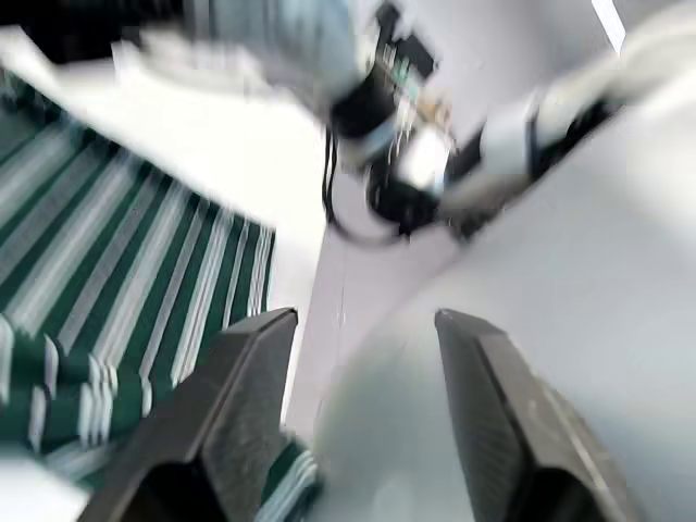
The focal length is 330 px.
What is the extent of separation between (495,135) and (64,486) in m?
0.374

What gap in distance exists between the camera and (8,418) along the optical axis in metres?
0.139

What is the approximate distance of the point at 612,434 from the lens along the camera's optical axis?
0.129 meters

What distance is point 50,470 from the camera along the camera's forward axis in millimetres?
142

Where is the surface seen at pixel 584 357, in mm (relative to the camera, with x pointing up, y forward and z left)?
(-33, 149, -103)

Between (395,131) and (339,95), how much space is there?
55 millimetres

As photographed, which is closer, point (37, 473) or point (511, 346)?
point (511, 346)

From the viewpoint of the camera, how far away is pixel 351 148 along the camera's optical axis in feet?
0.949

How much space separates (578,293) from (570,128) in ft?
0.585

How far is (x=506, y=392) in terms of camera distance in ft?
0.196

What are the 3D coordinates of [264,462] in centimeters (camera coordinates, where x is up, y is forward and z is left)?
(-4.1, 7.6, 2.1)

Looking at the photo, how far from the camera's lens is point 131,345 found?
0.643 ft

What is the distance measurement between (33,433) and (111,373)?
0.135ft

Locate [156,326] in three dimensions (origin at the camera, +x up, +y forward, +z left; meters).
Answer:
(-0.028, 0.216, 0.130)

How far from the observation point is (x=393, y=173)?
306mm

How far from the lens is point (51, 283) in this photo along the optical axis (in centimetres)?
18.4

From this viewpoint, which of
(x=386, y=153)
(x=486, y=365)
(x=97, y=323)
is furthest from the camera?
(x=386, y=153)

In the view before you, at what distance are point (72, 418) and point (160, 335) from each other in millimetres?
66

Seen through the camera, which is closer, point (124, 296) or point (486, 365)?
point (486, 365)

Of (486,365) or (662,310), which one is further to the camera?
(662,310)

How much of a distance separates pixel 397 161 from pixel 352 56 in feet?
0.302

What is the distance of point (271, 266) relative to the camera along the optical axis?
13.20 inches

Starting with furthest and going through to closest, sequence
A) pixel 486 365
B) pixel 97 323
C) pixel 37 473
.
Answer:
pixel 97 323
pixel 37 473
pixel 486 365
